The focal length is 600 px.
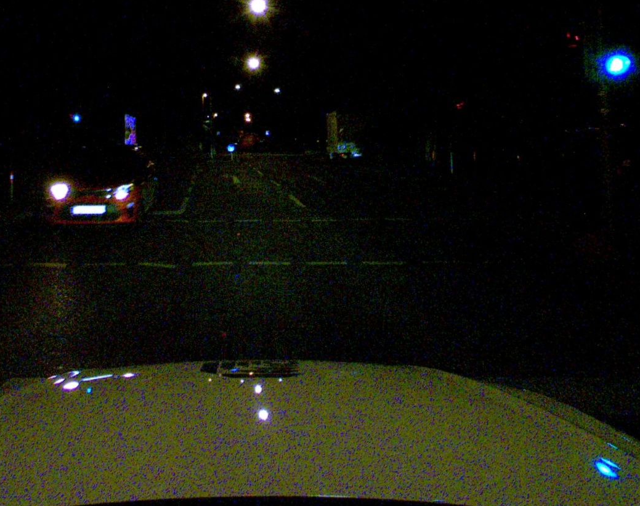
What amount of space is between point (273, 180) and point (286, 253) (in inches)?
554

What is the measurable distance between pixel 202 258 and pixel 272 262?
921 millimetres

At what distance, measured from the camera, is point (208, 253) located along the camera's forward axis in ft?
26.5

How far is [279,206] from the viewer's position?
13.7m

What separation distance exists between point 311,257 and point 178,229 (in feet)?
10.8

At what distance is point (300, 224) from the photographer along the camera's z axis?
10.7m

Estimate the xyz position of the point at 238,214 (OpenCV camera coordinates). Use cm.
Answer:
(-165, -73, 1217)

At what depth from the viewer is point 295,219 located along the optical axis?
1155 centimetres

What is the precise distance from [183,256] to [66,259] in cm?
151

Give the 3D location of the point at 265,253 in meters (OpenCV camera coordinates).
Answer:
(-0.74, 0.01, 8.12)

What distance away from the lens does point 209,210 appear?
42.7 ft

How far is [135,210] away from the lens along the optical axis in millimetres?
10197

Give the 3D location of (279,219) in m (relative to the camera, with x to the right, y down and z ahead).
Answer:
(-0.77, -0.61, 11.50)

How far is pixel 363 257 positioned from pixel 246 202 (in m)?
7.23

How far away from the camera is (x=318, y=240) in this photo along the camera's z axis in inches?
362

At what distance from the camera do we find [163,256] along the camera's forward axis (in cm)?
796

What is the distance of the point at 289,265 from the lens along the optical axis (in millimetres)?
7412

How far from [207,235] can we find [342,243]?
2.23 m
